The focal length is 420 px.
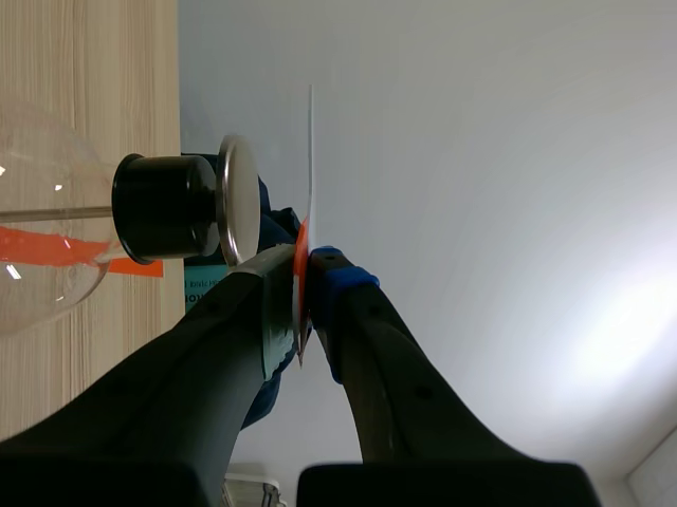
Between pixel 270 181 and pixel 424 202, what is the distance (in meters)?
0.387

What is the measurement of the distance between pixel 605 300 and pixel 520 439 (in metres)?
0.920

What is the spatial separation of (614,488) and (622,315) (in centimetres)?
142.3

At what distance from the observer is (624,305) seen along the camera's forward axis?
131.7 centimetres

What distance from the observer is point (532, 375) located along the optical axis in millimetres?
1559

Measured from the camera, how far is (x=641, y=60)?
2.798 feet

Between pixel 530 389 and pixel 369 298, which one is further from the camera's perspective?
pixel 530 389

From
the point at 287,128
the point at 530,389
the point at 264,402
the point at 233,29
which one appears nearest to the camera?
the point at 264,402

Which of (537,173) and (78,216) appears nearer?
(78,216)

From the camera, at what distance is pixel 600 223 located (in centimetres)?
110.8

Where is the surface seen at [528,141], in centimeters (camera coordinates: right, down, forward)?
(42.6, -25.7, 95.7)

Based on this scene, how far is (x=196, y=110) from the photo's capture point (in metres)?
0.864

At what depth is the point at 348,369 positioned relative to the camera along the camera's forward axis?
96 mm

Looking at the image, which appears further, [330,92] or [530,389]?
[530,389]

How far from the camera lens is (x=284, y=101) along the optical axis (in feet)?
2.861

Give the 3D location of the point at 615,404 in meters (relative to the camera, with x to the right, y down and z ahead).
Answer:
(1.127, 0.640, 1.706)

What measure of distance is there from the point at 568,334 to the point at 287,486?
60.04 inches

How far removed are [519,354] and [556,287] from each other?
33.5 centimetres

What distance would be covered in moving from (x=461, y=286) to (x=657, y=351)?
84.9 cm

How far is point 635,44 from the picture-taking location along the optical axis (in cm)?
83.4

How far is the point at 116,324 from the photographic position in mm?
340

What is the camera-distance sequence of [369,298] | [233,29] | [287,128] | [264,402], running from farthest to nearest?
[287,128] → [233,29] → [264,402] → [369,298]

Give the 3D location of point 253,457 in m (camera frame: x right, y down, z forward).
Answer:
(-0.415, 0.937, 1.859)
